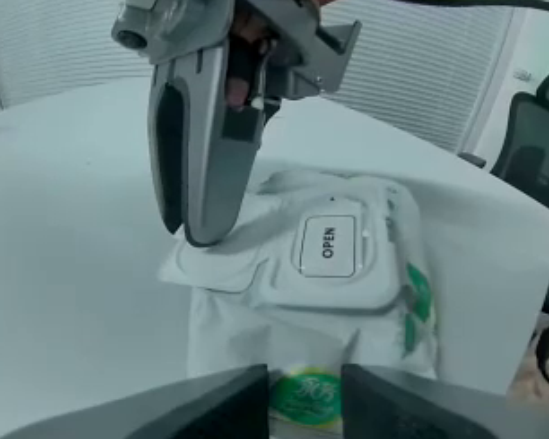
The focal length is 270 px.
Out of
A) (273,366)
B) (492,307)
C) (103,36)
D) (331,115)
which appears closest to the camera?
(273,366)

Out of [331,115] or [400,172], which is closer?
[400,172]

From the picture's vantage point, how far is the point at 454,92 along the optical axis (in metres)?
0.828

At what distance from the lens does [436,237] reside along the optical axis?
0.736 feet

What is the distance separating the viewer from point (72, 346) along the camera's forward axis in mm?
131

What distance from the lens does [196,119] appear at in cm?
12.1

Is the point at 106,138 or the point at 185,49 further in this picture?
the point at 106,138

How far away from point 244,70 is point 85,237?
0.187m

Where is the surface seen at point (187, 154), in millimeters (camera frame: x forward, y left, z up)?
(131, 43, 32)

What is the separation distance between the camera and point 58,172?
0.970ft

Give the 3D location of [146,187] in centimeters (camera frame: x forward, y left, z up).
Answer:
(26.9, 13.2, 3.4)

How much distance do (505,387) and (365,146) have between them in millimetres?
344

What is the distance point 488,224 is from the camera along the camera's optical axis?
0.788 ft

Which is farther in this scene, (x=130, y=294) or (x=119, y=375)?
(x=130, y=294)

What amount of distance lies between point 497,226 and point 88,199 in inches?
16.90

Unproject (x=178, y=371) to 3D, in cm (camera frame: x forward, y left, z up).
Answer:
(12.7, 5.1, -7.9)

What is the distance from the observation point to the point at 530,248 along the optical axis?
211mm

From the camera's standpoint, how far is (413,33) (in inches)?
29.05

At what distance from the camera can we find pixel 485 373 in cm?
12.3

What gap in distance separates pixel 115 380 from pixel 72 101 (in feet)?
2.411

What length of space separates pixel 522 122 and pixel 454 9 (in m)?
0.479

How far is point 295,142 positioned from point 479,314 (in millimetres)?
314

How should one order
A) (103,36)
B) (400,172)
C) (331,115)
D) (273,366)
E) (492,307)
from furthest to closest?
(103,36) → (331,115) → (400,172) → (492,307) → (273,366)
